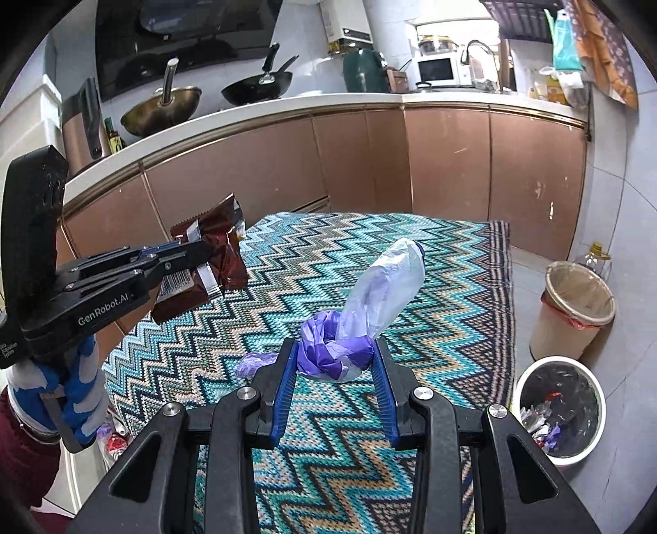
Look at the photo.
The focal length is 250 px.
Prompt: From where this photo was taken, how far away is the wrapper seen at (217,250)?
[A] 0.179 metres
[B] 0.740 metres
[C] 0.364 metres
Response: [A] 0.179 metres

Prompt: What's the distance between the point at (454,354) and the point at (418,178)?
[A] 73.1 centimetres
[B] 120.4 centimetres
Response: [B] 120.4 centimetres

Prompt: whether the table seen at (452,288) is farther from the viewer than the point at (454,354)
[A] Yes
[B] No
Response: [A] Yes

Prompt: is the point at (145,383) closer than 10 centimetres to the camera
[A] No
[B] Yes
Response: [A] No

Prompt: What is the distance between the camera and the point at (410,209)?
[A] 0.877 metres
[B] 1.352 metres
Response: [B] 1.352 metres

